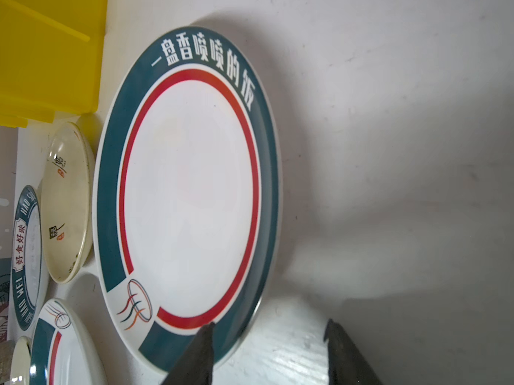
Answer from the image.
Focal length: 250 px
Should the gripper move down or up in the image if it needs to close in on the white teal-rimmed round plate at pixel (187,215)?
up
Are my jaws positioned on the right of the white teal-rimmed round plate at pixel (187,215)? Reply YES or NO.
YES
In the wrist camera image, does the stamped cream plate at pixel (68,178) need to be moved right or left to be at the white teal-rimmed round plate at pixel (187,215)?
right
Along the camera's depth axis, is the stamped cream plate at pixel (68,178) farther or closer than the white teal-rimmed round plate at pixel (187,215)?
farther
